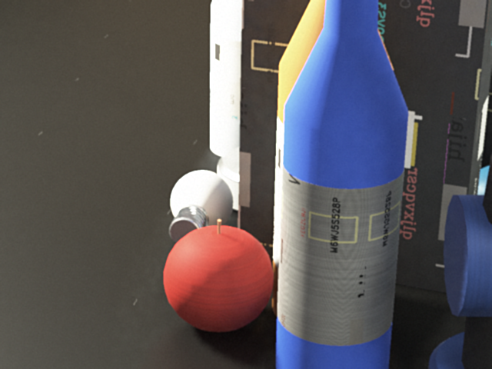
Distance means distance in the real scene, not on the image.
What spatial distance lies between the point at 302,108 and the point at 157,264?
0.269 meters

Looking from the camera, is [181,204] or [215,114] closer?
[181,204]

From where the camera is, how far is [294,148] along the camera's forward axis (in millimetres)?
739

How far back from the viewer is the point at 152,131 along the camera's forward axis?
1.197 m

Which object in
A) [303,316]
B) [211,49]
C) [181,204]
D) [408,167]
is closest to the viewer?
[303,316]

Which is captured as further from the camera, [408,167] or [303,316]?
[408,167]

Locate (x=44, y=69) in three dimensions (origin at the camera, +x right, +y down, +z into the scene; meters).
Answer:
(-0.222, -0.127, 1.351)

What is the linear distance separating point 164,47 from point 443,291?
612 mm

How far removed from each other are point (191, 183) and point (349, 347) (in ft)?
0.821

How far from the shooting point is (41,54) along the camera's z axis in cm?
139.7

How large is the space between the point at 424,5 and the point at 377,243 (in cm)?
18.3

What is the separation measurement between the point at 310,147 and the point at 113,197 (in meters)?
0.366

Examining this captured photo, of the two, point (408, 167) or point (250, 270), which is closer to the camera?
point (250, 270)

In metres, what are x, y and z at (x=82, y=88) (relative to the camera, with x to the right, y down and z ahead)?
(-0.173, -0.102, 1.301)

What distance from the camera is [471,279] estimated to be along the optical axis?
0.701 m

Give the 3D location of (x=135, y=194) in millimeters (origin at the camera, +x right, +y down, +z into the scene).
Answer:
(-96, 9, 1065)

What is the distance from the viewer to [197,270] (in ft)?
2.715

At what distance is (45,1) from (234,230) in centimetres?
81.4

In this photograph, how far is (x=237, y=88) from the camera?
1.109 meters

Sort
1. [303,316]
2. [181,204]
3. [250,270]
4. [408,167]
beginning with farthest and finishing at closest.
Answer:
[181,204] > [408,167] > [250,270] > [303,316]

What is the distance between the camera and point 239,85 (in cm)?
110.7

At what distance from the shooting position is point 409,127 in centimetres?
87.6

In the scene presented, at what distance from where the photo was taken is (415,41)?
2.784 feet
